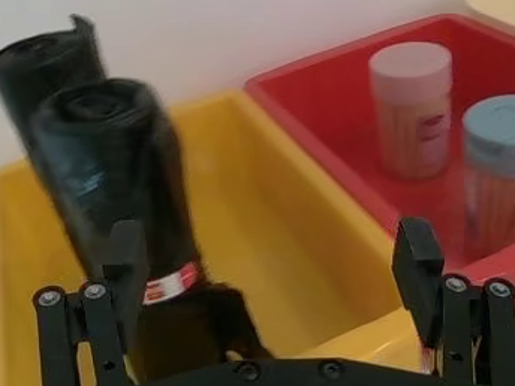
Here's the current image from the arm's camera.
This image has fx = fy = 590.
> what is distance of the pink-lidded jar @ 410,75 to the camera
about 0.374 m
> what is distance of the yellow bin @ 282,234 to the camera
about 0.397 m
> Looking at this picture, how long is the pink-lidded jar @ 410,75?
about 0.094 m
> Would you mind estimating how wide the pink-lidded jar @ 410,75 is?
about 0.050 m
